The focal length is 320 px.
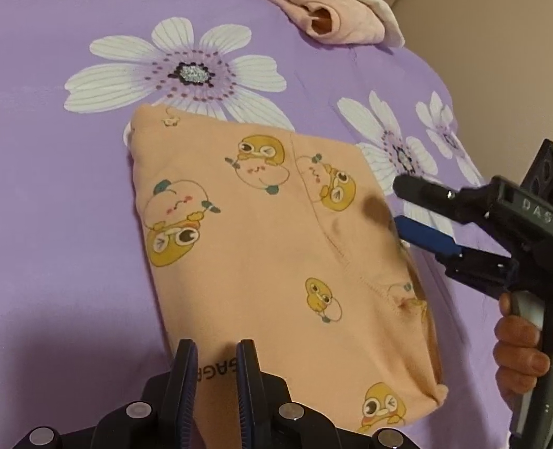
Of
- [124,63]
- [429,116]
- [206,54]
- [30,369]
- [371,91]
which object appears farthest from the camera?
[429,116]

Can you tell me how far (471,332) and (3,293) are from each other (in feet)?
1.321

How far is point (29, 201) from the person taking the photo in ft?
0.490

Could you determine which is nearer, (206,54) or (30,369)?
(30,369)

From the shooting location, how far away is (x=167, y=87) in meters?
0.270

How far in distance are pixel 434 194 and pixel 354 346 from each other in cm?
10.7

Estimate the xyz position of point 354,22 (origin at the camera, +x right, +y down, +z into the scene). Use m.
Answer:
(0.136, -0.323, 0.435)

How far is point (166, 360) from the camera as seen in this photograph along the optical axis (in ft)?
0.468

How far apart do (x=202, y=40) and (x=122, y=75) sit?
134 mm

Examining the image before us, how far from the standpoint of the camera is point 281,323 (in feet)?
0.456

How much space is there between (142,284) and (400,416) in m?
0.163

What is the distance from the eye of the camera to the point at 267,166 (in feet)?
0.645

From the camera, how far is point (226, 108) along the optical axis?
11.40 inches

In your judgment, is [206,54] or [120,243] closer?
[120,243]

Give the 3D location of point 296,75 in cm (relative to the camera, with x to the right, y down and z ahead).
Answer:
(3.2, -19.6, 39.2)

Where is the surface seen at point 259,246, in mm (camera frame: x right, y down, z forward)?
(-8, 11, 155)

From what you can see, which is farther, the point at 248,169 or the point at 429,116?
the point at 429,116

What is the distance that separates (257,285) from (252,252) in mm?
16

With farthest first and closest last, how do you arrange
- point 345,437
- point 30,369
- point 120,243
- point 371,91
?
1. point 371,91
2. point 120,243
3. point 30,369
4. point 345,437

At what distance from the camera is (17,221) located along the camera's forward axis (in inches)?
5.46

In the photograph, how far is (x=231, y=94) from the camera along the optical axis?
1.008 feet

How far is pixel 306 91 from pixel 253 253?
0.299 meters

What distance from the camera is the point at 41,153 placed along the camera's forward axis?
6.71 inches
